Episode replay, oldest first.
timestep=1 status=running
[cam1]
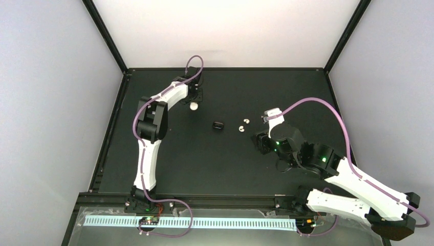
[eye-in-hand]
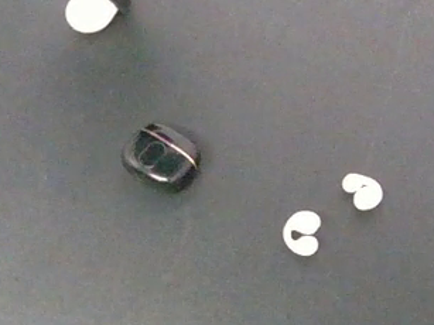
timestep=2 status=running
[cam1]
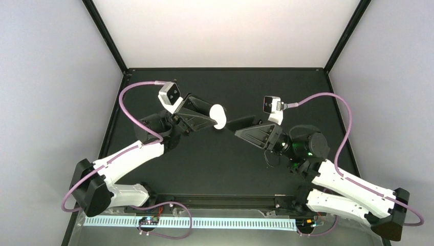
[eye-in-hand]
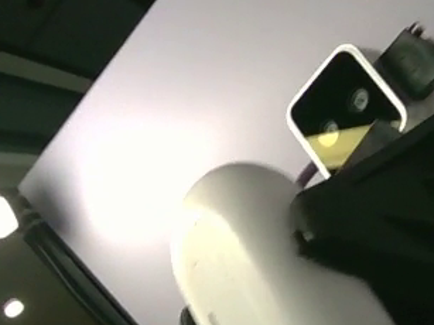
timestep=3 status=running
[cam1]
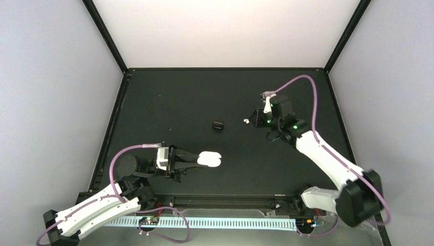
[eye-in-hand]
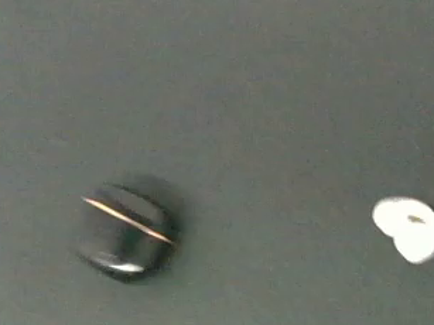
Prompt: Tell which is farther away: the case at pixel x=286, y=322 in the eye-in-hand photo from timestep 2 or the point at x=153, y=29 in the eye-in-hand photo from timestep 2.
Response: the point at x=153, y=29 in the eye-in-hand photo from timestep 2

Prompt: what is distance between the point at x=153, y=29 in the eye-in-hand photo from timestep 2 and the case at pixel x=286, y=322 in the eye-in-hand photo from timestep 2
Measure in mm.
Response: ~750 mm

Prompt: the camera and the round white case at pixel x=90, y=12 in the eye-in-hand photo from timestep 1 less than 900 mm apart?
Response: yep

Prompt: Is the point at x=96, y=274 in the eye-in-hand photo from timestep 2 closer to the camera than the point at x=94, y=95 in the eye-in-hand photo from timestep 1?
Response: nope

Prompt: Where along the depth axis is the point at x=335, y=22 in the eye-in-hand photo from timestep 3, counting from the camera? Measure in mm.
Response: ~323 mm

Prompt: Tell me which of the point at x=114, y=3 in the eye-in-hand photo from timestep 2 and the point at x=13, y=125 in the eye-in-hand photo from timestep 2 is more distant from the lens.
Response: the point at x=114, y=3 in the eye-in-hand photo from timestep 2

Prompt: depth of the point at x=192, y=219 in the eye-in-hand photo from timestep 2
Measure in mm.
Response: ~133 mm

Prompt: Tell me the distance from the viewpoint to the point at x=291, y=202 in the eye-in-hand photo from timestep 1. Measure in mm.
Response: ~422 mm

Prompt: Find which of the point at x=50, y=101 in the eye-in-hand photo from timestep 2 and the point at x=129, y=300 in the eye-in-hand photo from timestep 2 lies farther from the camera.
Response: the point at x=50, y=101 in the eye-in-hand photo from timestep 2

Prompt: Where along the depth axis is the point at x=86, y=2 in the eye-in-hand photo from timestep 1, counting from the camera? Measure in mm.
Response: ~529 mm

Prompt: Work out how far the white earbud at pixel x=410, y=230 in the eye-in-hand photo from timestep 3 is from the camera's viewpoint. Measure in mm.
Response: ~268 mm

